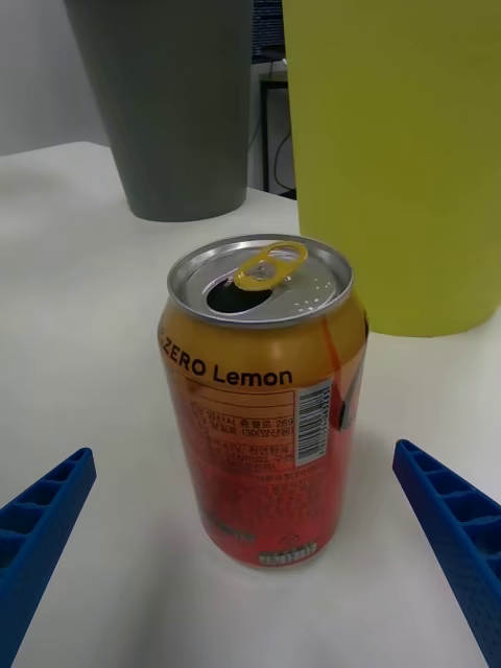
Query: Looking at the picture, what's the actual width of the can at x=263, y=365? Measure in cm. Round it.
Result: Close to 6 centimeters.
